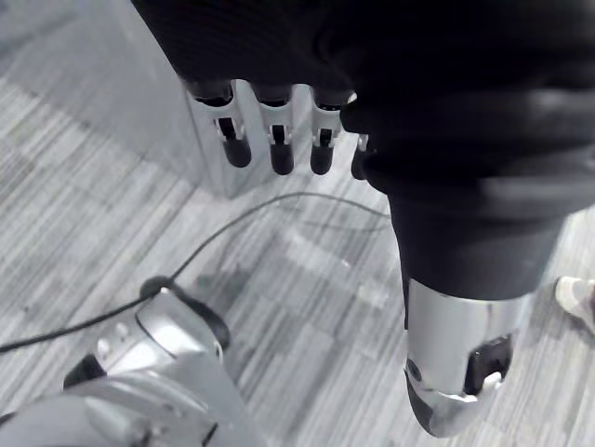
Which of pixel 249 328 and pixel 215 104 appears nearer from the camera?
pixel 215 104

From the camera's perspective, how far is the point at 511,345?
62 mm

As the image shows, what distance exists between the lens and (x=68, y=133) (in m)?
0.591

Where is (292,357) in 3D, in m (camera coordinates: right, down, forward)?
(-0.030, 0.279, 0.622)

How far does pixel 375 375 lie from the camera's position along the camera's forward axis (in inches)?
26.07

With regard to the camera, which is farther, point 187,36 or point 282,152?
point 282,152

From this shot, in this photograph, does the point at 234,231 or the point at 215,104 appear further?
the point at 234,231

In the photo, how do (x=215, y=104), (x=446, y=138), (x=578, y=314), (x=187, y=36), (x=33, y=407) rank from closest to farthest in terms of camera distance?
1. (x=446, y=138)
2. (x=187, y=36)
3. (x=215, y=104)
4. (x=33, y=407)
5. (x=578, y=314)

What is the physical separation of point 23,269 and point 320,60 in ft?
2.395

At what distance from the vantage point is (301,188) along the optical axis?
0.676 m

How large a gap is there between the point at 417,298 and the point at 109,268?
0.660 meters

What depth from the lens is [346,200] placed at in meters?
0.696

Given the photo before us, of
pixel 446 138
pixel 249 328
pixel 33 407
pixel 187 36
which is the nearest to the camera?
pixel 446 138

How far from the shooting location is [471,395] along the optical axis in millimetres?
96

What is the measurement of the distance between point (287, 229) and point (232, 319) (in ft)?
0.771

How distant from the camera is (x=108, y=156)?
59.9 cm

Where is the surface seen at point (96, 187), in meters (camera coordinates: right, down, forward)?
(-0.444, -0.095, 0.584)

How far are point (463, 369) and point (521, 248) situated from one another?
0.109 feet

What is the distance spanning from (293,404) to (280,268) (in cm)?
29.8

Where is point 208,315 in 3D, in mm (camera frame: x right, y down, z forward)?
(-208, 177, 594)

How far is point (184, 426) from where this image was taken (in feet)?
0.751

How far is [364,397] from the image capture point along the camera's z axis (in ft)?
2.131

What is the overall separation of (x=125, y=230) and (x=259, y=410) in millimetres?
476
